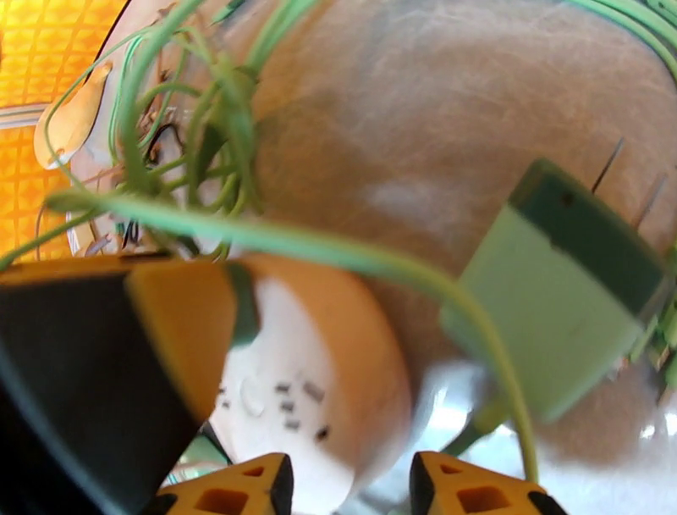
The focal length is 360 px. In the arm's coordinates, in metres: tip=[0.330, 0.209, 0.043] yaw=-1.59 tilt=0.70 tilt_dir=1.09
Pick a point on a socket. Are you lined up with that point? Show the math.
Socket: pixel (313, 372)
Where the gripper would land, going straight down: (372, 441)
Gap right in the image ~ -0.017 m
Gap up in the image ~ 0.020 m
Image right, in the arm's axes = (cos(yaw), sin(yaw)) = (cos(-1.59), sin(-1.59)) = (-0.019, -1.000)
Image up, in the arm's axes = (-sin(yaw), cos(yaw)) = (1.000, -0.019)
Move = gap right * image right + gap up * image up = -0.017 * (-0.019, -1.000) + 0.020 * (1.000, -0.019) = (0.020, 0.017) m
Target = tip + move = (0.330, 0.209) + (0.020, 0.017) = (0.350, 0.226) m
Length of the move = sqrt(0.020**2 + 0.017**2) = 0.026 m
Lined up (within 0.02 m)? 0.026 >= 0.02, so no
